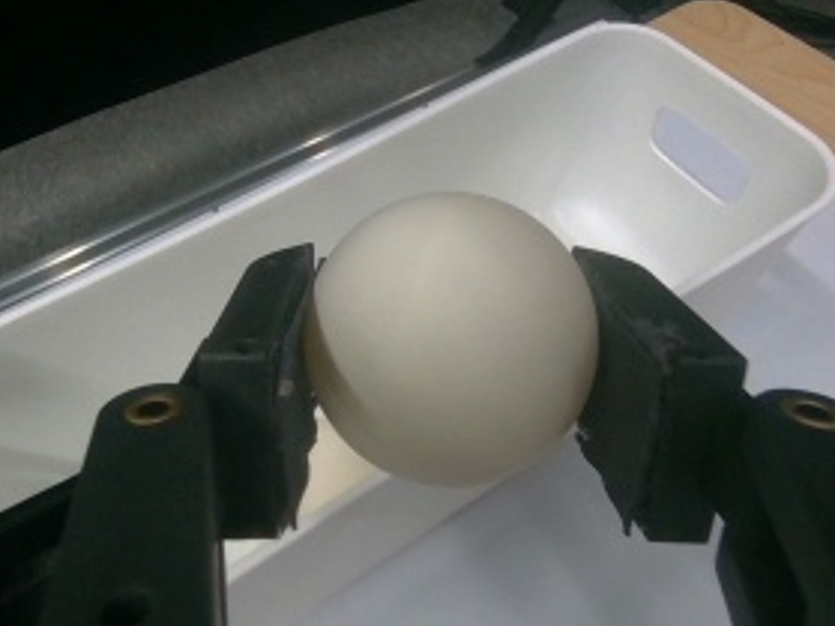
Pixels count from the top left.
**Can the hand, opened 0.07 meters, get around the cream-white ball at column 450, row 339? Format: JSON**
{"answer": true}

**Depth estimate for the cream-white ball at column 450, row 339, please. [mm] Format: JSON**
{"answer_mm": 83}

